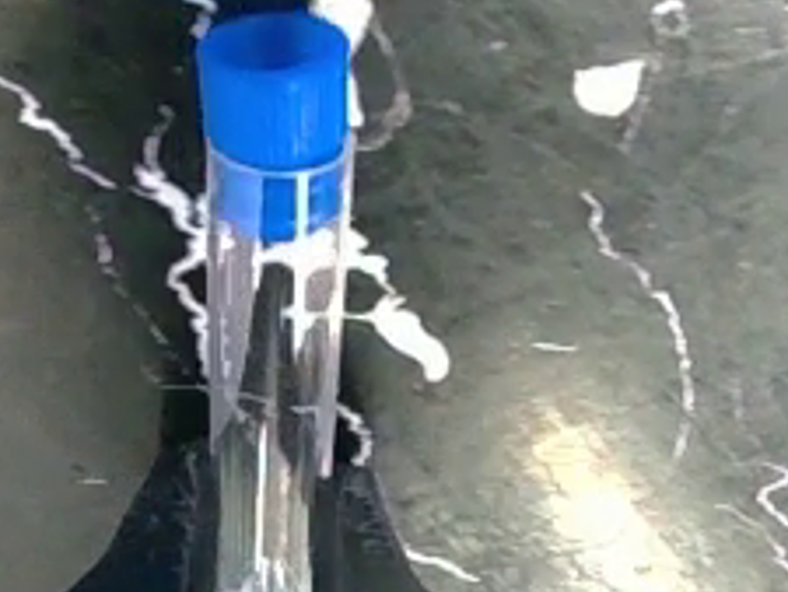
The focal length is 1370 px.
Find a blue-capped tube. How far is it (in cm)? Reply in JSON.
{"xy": [274, 68], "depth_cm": 11.1}
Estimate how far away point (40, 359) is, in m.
0.14
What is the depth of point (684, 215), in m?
0.13
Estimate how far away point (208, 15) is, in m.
0.12
